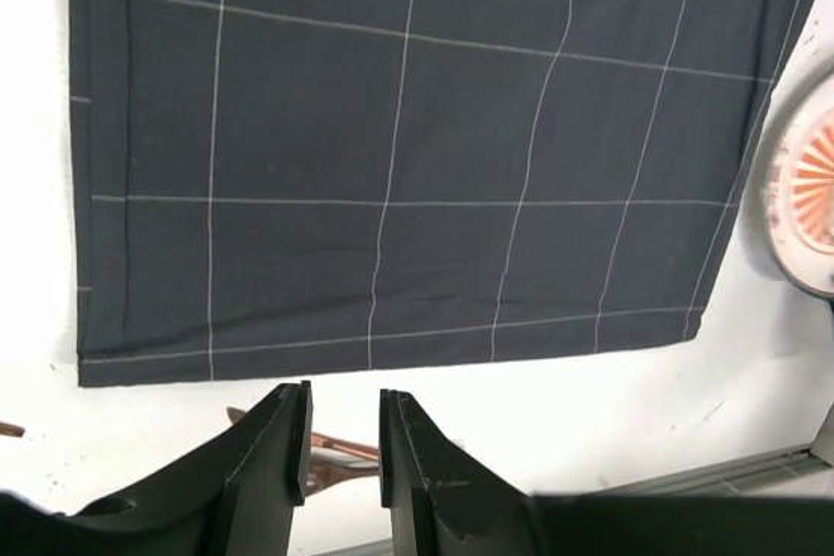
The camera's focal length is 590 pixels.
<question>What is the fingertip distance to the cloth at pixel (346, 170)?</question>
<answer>20.4 cm.</answer>
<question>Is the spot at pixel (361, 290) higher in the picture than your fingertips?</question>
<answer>Yes.</answer>
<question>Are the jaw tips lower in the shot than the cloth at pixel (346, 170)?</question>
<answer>Yes.</answer>
